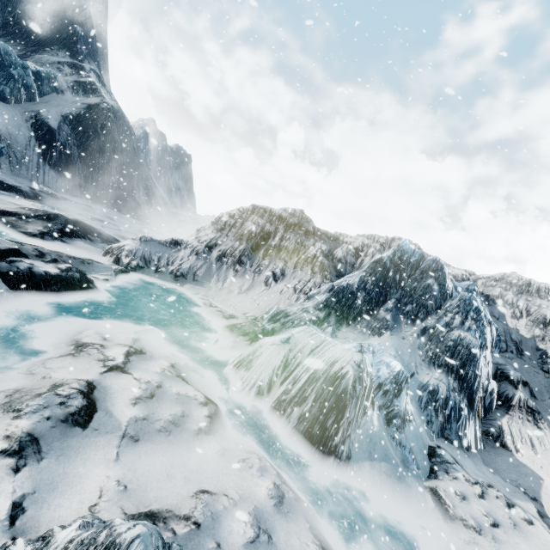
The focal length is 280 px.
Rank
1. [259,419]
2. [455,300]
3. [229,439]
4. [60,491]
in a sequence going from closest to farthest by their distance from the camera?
[60,491]
[229,439]
[259,419]
[455,300]

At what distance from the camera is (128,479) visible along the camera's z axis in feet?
9.14

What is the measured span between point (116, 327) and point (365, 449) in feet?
17.7

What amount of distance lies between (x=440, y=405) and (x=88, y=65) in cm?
4776

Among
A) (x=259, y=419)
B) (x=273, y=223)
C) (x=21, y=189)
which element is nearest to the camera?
(x=259, y=419)

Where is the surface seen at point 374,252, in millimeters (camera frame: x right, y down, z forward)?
(5346, -1227, 14812)

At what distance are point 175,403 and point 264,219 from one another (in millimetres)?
11430

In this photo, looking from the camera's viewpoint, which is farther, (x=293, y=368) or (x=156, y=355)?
(x=293, y=368)

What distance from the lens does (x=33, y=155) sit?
2231cm

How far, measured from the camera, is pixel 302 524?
10.2 feet

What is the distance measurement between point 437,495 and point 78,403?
17.9 feet

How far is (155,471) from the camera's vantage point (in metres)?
3.01

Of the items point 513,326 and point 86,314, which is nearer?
point 86,314

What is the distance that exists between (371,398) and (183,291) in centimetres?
763

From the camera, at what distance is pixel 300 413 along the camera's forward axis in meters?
4.86

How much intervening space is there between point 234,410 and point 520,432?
7.48 meters

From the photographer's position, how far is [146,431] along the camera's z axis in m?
3.41

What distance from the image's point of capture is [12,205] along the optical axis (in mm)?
11586

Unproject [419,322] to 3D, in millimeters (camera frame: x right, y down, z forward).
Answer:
(4924, 1622, 9352)

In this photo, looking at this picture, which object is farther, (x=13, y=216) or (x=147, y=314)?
(x=13, y=216)

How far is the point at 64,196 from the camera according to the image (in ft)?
69.7

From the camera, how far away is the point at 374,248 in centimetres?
1502

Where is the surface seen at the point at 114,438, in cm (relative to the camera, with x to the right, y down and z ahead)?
(-182, 186, 313)
